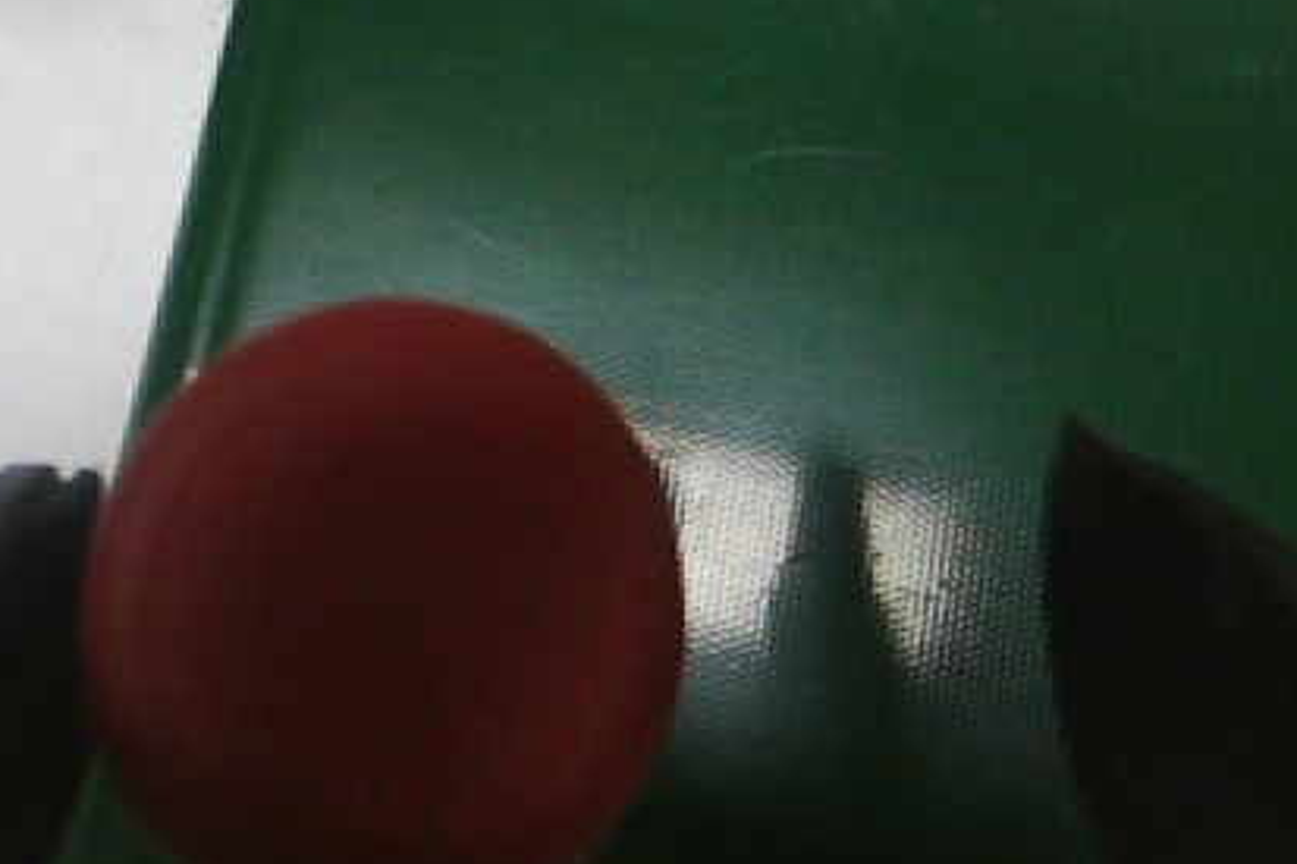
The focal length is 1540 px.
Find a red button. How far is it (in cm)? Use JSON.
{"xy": [390, 623], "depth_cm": 9.3}
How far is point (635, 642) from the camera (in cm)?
9.4
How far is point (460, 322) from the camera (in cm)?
10.0
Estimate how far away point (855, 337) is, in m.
0.176
